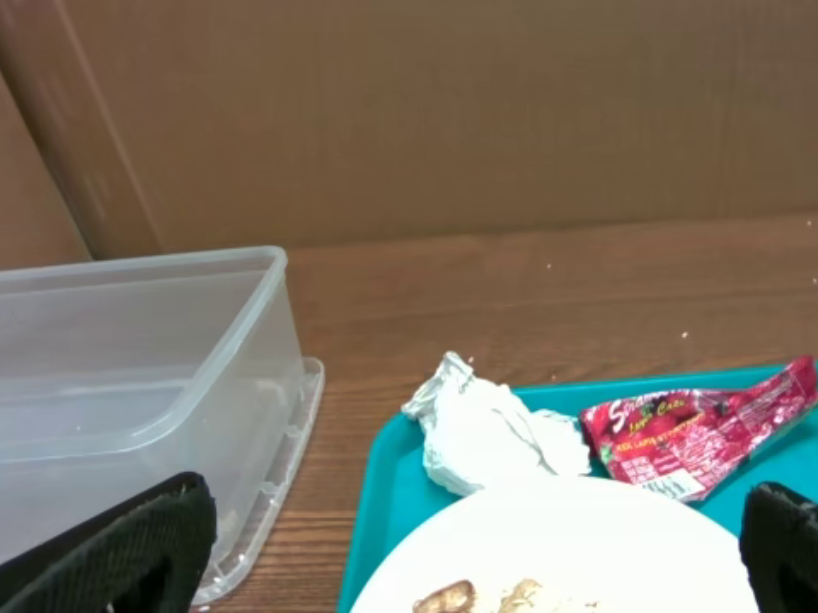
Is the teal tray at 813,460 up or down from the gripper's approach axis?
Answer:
To aim directly at the teal tray at 813,460, the end effector must shift, in its own frame, down.
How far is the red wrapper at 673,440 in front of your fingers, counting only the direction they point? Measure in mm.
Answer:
Counting only the direction the gripper points, the red wrapper at 673,440 is ahead of the jaw tips by 170mm.
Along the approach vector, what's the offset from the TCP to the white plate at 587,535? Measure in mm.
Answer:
Along where the gripper points, the separation between its tips and the white plate at 587,535 is 113mm.
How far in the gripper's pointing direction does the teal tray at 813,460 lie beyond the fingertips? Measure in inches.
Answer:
The gripper's remaining advance to be level with the teal tray at 813,460 is 6.4in.
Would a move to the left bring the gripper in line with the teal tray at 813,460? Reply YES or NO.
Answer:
NO.
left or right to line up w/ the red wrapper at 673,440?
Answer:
In the photo, the red wrapper at 673,440 is found to the right of the gripper.
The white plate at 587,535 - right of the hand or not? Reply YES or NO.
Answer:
YES.
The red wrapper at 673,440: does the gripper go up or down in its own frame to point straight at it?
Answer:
In the end effector's frame, pointing straight at the red wrapper at 673,440 requires the gripper to move down.
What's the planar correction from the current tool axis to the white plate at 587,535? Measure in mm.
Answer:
The alignment correction needed for the white plate at 587,535 in the end effector's frame is 50mm right and 136mm down.
